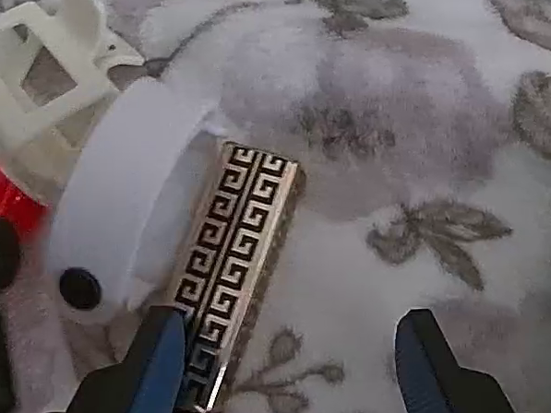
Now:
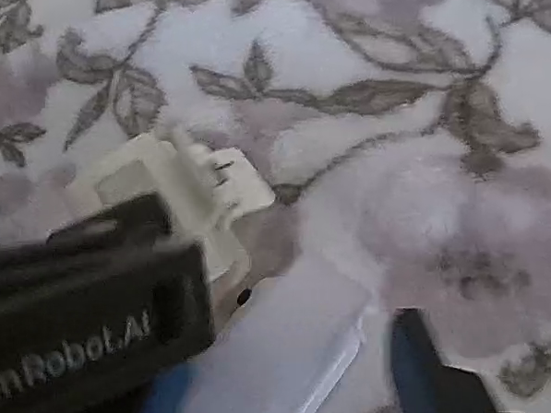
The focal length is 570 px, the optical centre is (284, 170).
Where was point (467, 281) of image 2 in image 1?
[330, 141]
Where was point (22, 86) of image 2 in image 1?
out of view
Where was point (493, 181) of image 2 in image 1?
[352, 38]
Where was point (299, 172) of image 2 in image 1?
[166, 45]
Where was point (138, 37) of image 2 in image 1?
out of view
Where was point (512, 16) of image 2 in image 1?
out of view
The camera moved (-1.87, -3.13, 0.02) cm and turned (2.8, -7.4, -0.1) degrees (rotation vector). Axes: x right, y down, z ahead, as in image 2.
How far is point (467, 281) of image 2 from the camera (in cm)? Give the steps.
Match in image 1: (330, 141)
Lens distortion: too large to triangulate
Depth by eye ~ 15.2 cm
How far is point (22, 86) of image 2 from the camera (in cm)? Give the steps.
Match in image 1: out of view, so can't triangulate
Depth by eye ~ 21.6 cm
